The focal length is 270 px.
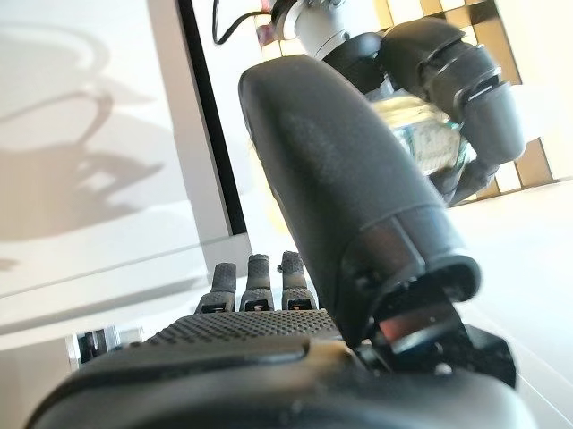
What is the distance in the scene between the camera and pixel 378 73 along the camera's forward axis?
211 mm

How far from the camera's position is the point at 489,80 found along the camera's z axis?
12.4 centimetres

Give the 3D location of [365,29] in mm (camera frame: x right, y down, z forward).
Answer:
(64, -139, 210)

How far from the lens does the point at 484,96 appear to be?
0.412 feet

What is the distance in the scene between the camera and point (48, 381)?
16.43 inches

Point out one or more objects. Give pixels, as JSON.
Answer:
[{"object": "bottle", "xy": [421, 134]}]

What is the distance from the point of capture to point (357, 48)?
209 mm

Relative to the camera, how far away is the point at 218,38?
33.2 cm

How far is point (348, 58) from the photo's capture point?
0.212 metres

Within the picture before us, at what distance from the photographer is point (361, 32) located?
0.210m
